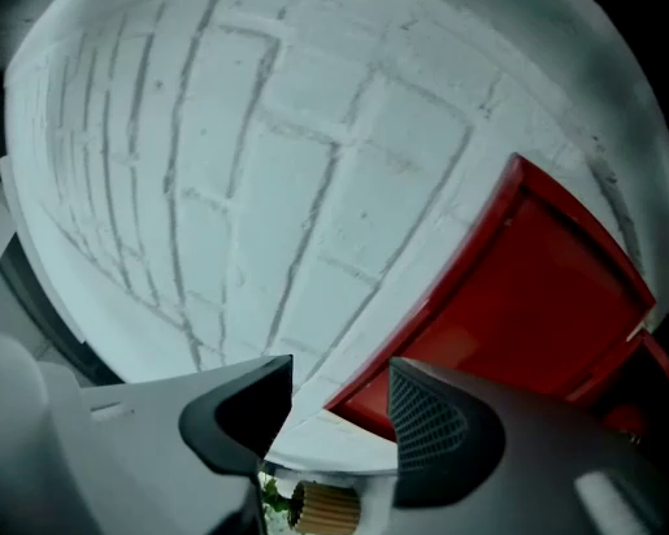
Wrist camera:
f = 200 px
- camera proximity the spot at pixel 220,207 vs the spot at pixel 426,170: spot at pixel 426,170
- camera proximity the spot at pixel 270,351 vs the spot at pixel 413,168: spot at pixel 413,168
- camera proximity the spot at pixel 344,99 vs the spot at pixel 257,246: spot at pixel 344,99
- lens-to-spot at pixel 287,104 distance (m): 0.09
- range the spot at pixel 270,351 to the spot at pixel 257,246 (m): 0.14
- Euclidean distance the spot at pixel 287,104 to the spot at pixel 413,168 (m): 0.08
